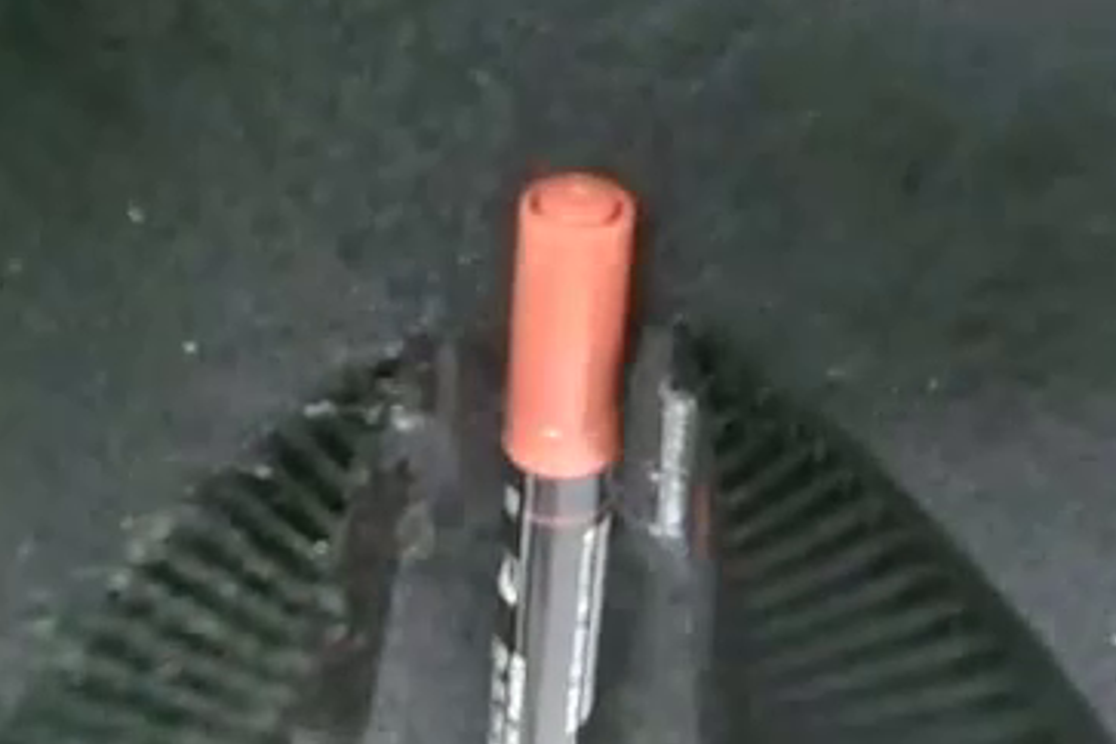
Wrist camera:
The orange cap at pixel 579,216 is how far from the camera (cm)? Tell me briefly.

The camera is separated from the orange cap at pixel 579,216 by 13.4 centimetres.

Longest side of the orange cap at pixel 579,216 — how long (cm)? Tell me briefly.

The span of the orange cap at pixel 579,216 along its longest direction is 3.1 centimetres.

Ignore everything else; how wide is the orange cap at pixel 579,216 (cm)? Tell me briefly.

The orange cap at pixel 579,216 measures 1.1 centimetres across.

